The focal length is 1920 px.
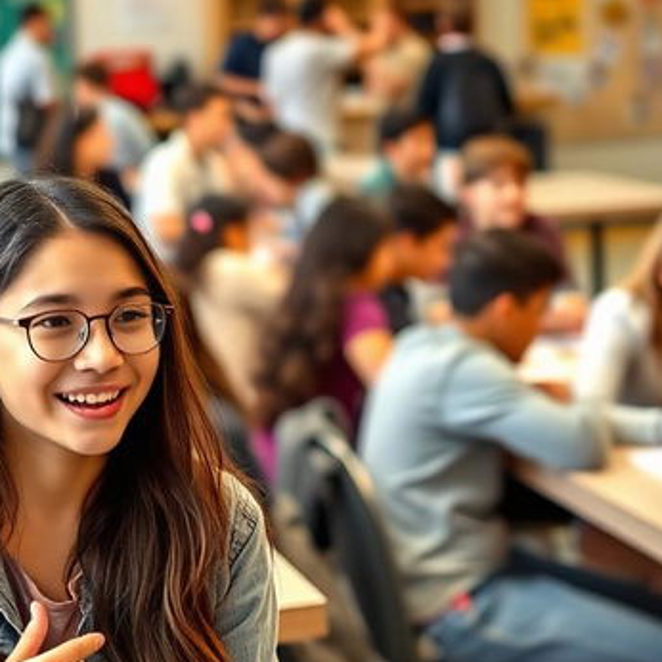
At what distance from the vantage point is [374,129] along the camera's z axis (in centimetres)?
1000

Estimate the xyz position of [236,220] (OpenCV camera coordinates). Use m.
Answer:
(-0.22, -0.26, 4.56)

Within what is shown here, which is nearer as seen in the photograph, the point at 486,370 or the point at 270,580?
the point at 270,580

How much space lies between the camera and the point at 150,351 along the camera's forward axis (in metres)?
1.58

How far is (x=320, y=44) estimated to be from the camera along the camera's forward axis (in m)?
8.77

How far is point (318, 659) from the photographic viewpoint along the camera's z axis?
2.65 meters

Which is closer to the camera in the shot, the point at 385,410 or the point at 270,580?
the point at 270,580

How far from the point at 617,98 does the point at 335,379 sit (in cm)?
731

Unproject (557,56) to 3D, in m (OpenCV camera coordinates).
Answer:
(1.27, -1.54, 10.77)

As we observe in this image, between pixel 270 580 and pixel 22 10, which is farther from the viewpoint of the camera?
pixel 22 10

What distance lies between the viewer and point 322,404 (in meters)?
3.12

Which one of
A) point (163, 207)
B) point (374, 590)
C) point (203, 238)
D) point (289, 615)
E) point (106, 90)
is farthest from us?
point (106, 90)

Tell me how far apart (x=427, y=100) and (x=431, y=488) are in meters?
4.76

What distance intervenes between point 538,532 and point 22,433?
8.60 ft

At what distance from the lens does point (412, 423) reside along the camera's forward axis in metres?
2.92

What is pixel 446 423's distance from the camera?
9.48 feet

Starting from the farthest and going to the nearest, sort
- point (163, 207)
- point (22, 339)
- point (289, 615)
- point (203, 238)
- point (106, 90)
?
point (106, 90), point (163, 207), point (203, 238), point (289, 615), point (22, 339)

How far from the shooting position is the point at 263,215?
5.63m

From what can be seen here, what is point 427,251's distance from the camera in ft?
13.5

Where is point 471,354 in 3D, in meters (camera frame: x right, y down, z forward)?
(0.21, 0.04, 2.89)

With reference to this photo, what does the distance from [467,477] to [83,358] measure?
1.48 m

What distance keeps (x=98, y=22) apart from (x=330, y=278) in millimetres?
6706

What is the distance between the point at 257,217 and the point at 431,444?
9.11ft
